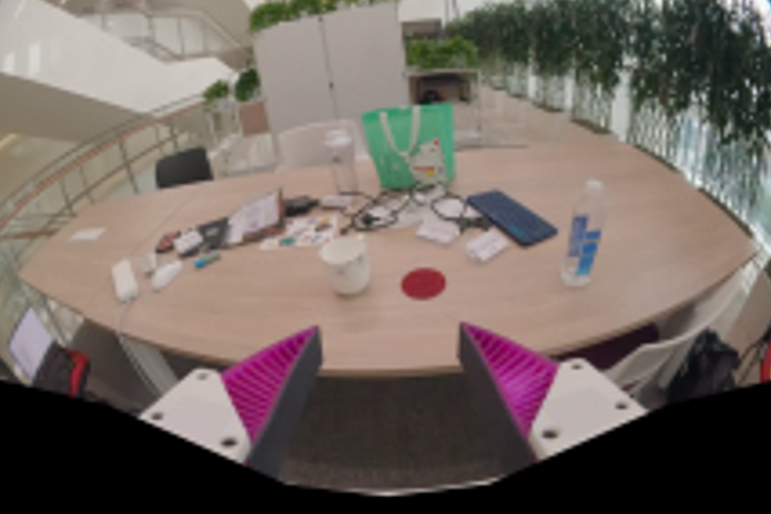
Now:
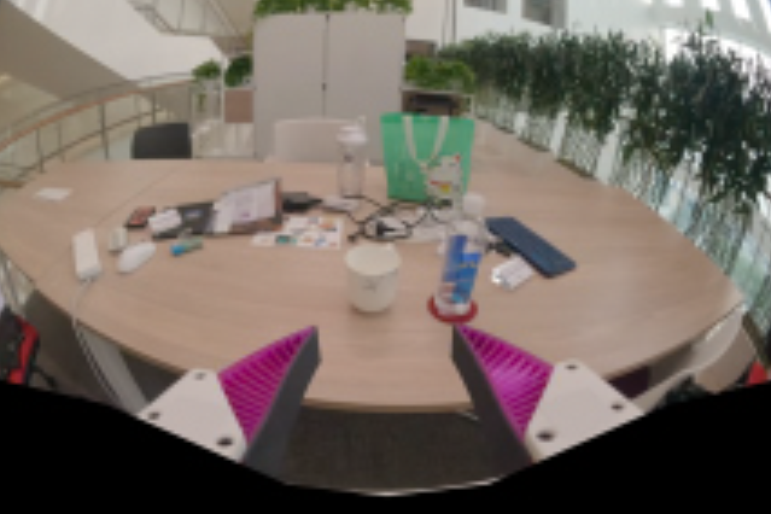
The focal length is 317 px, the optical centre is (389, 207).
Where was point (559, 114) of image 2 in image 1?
[566, 73]
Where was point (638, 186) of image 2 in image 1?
[652, 136]
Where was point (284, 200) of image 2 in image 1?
[286, 207]
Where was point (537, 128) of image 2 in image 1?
[549, 90]
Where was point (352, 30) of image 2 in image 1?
[348, 27]
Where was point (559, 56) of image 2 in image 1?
[555, 15]
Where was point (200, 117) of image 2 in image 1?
[219, 135]
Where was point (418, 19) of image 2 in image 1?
[417, 1]
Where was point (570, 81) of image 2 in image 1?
[570, 39]
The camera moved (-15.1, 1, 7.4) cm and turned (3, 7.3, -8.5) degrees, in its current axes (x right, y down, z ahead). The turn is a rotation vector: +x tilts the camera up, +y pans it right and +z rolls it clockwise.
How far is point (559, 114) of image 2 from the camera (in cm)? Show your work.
Match in image 1: (566, 73)
Lens distortion: too large to triangulate
Estimated depth ≈ 306.4 cm
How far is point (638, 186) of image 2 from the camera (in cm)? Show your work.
Match in image 1: (652, 136)
Lens distortion: too large to triangulate
Estimated depth ≈ 205.8 cm
